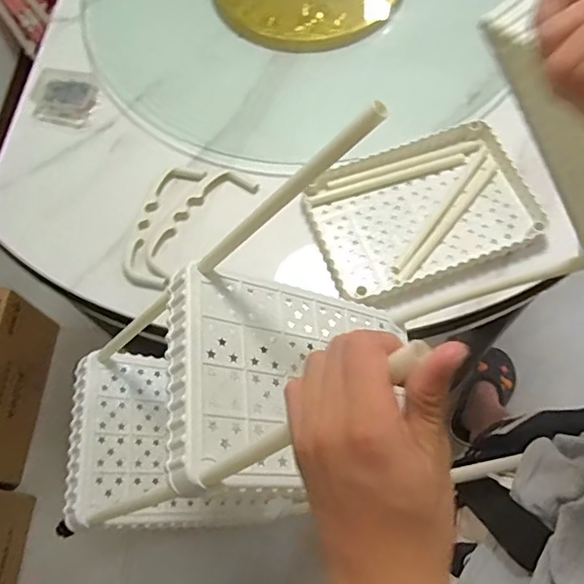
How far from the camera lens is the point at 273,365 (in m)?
0.484

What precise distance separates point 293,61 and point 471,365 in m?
0.864

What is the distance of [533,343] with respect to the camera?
1476 mm

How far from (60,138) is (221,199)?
289 millimetres

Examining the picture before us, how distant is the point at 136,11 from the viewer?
0.971 meters

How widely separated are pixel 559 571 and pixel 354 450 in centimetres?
18.0

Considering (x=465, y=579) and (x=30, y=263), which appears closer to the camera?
(x=465, y=579)

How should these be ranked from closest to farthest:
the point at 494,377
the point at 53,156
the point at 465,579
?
the point at 465,579 → the point at 53,156 → the point at 494,377

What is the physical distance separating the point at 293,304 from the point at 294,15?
632mm

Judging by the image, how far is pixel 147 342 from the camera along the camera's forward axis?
0.685 meters

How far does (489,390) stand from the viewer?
51.31 inches

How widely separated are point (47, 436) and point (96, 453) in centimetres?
98.7

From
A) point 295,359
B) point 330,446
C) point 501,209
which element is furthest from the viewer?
point 501,209

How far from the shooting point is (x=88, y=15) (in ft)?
3.132

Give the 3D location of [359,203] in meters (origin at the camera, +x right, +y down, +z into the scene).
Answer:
(0.095, -0.126, 0.778)

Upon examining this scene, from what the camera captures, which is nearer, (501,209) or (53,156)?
(501,209)

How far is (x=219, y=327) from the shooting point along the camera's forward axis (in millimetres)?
464

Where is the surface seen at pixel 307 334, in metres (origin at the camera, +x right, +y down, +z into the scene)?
(0.014, 0.040, 0.519)

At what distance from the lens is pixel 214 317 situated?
46.5 centimetres

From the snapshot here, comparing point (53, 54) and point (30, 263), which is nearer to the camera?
point (30, 263)

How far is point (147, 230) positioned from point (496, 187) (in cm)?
49.5

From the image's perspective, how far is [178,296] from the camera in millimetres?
464

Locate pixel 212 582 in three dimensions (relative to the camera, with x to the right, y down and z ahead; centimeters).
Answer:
(-18.5, 67.4, 127.4)
